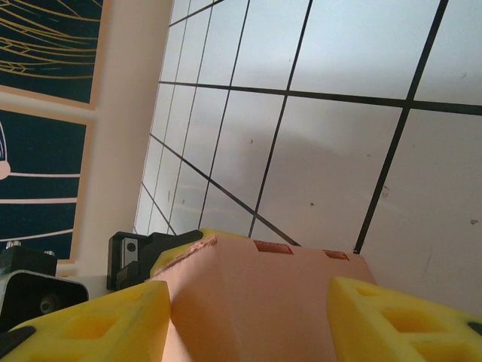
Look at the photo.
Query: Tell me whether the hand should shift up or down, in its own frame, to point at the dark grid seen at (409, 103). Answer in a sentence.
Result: Go up.
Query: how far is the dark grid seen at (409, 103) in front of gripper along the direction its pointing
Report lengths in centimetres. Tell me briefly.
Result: 7.9 centimeters.
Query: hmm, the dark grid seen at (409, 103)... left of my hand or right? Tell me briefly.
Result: My answer: right.
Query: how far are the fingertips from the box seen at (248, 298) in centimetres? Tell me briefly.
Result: Something like 0.6 centimeters.
